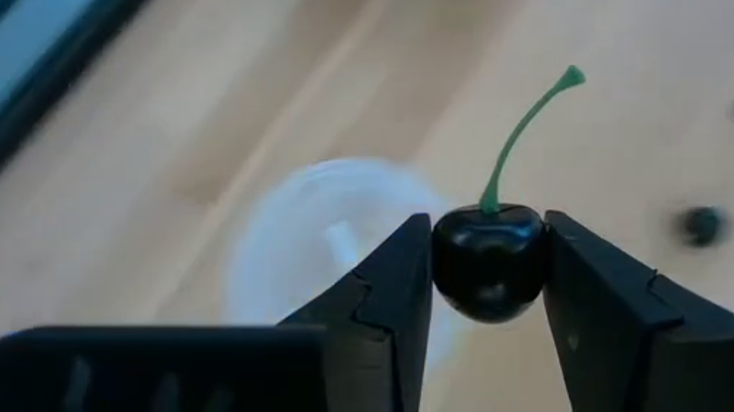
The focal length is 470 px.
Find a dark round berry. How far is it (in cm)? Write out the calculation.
Position in the image: (702, 223)
Opposite edges: (681, 226), (724, 226)
Size in pixels = 724 - 681 = 43 px
Real size ~ 2.5 cm
Distance from the camera = focal length * real size / size in pixels = 470 * 2.5 / 43 = 27.3 cm
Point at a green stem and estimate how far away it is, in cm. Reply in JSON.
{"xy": [492, 207], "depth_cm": 10.0}
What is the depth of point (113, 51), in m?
0.343
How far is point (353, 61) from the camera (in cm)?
32.8
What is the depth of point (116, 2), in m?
0.344
